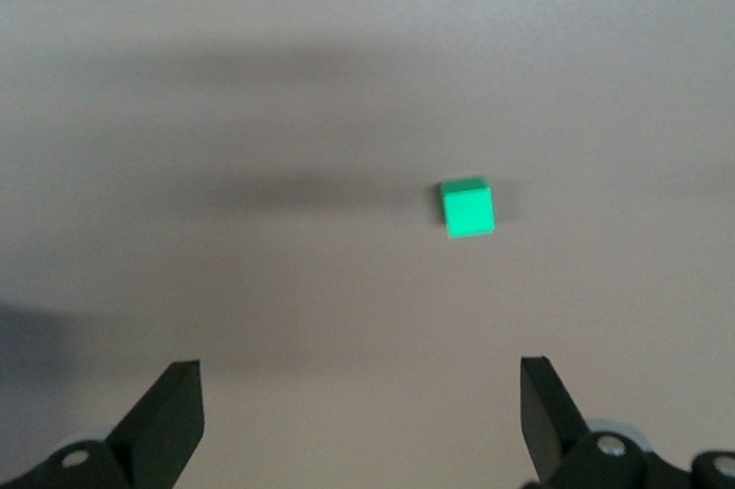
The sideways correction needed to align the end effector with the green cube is 66 mm right.
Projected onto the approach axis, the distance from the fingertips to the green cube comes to 247 mm.
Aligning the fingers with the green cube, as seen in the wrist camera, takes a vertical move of 9 mm up.
